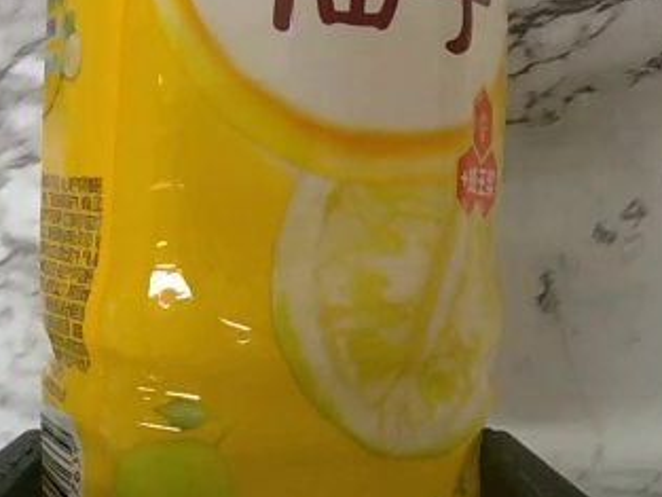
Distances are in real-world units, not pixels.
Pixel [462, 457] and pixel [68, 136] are 0.062 m apart.
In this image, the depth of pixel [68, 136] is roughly 0.110 m.
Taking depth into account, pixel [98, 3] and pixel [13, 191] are 0.149 m apart.
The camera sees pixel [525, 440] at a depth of 0.201 m.
